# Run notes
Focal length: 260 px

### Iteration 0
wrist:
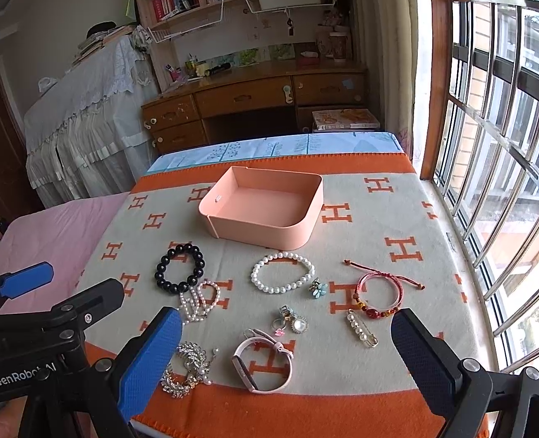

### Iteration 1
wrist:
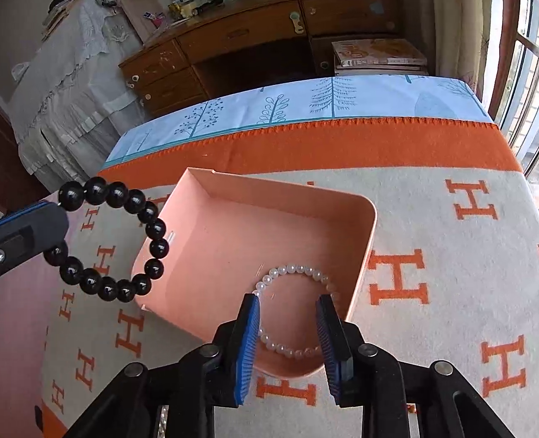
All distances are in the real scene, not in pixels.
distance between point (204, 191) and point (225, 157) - 0.067m
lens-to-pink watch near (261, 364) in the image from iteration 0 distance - 0.245m
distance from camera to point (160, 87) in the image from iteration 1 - 0.997m
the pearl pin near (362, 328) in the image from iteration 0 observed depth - 0.252m
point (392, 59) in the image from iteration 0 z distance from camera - 0.589m
